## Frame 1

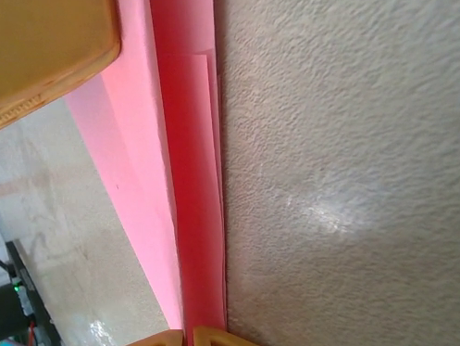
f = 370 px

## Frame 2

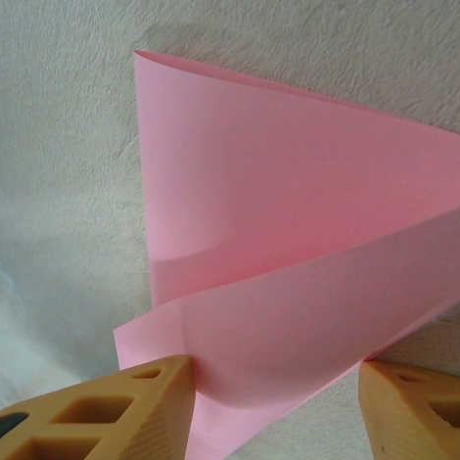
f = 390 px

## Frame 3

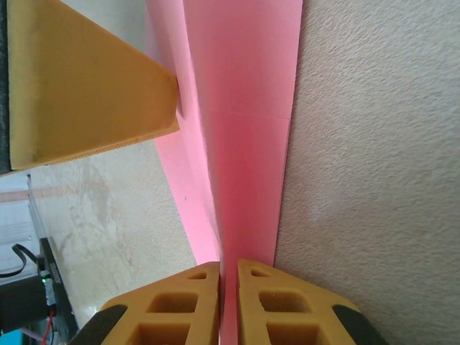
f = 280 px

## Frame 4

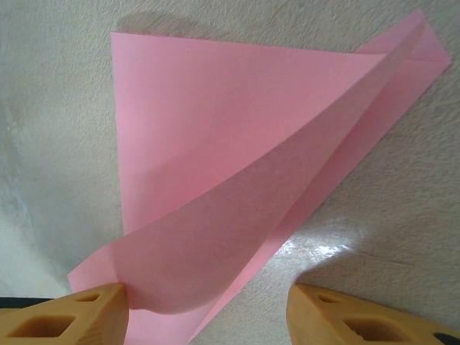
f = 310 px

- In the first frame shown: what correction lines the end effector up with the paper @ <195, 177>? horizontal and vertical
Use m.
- 0.001 m to the right, 0.044 m up.
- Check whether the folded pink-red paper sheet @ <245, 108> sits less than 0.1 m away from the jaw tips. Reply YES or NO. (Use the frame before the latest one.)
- YES.
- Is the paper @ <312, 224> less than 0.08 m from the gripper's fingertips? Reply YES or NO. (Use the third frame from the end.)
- YES.
